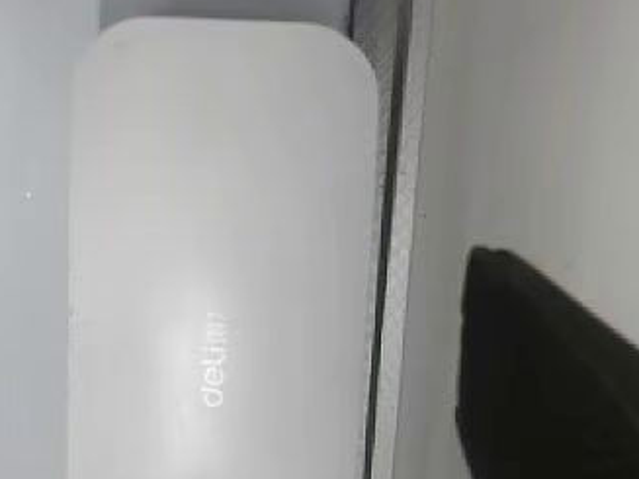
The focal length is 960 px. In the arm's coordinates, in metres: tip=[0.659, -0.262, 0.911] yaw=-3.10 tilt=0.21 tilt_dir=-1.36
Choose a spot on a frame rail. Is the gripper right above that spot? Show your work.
Frame rail: pixel (393, 79)
Where the gripper would land: (209, 143)
Error right in the picture ≈ 0.044 m
Error up in the picture ≈ 0.011 m
Picture right, in the arm's axes = (cos(yaw), sin(yaw)) = (cos(-3.10), sin(-3.10)) = (-0.999, -0.042)
Picture up, in the arm's axes = (-sin(yaw), cos(yaw)) = (0.042, -0.999)
Move = error right × picture right + error up × picture up = 0.044 × (-0.999, -0.042) + 0.011 × (0.042, -0.999) = (-0.043, -0.013) m
Goal = tip + move = (0.659, -0.262) + (-0.043, -0.013) = (0.616, -0.275) m
Length of the move = √((-0.043)² + (-0.013)²) = 0.045 m
Lined up (within 0.02 m)? 0.045 ≥ 0.02, so no
